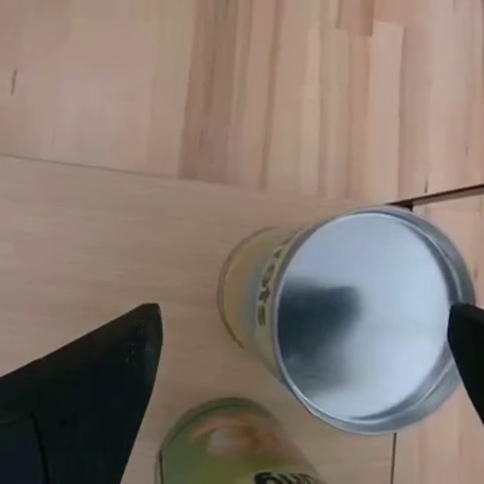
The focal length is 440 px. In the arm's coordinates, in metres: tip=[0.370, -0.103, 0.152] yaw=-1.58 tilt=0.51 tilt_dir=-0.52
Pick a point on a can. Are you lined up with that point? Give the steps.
Can: at (342, 287)
Spot straight below the gripper: (292, 314)
Offset right in the image ≈ 0.016 m
Offset up in the image ≈ 0.008 m
Image right, in the arm's axes = (cos(yaw), sin(yaw)) = (cos(-1.58), sin(-1.58)) = (-0.009, -1.000)
Image up, in the arm's axes = (-sin(yaw), cos(yaw)) = (1.000, -0.009)
Move = offset right × image right + offset up × image up = 0.016 × (-0.009, -1.000) + 0.008 × (1.000, -0.009) = (0.008, -0.016) m
Goal = tip + move = (0.370, -0.103) + (0.008, -0.016) = (0.378, -0.119) m
Distance to move = √(0.008² + (-0.016)²) = 0.018 m
Lined up (within 0.02 m)? 0.018 < 0.02, so yes
